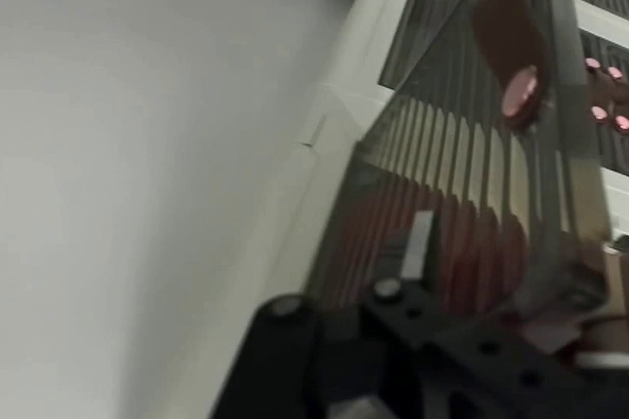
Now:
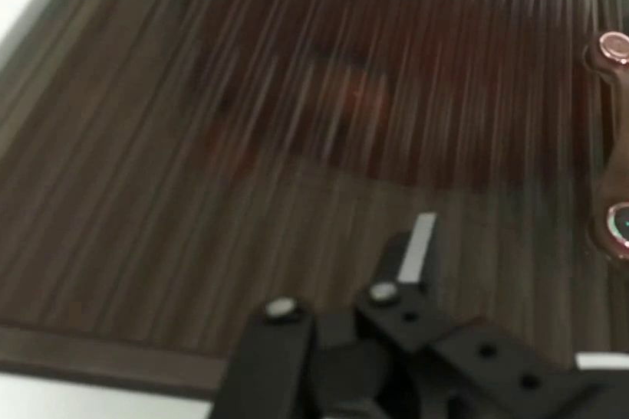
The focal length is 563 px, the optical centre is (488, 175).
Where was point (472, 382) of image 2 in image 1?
on the gripper
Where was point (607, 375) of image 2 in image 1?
on the gripper
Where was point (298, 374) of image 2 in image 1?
on the gripper
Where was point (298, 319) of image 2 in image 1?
on the gripper
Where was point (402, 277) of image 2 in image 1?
on the gripper
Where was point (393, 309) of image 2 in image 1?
on the gripper
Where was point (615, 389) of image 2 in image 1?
on the gripper
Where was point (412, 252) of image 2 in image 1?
on the gripper
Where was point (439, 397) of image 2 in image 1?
on the gripper
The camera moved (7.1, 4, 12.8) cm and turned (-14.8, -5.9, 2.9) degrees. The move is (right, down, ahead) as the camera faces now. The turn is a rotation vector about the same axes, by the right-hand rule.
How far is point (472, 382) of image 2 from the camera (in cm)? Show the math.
Same point in image 1: it moves with the camera, so can't triangulate
Depth by eye ≈ 8.6 cm
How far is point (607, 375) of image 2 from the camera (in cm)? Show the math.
Same point in image 1: it moves with the camera, so can't triangulate
Depth by eye ≈ 9.3 cm
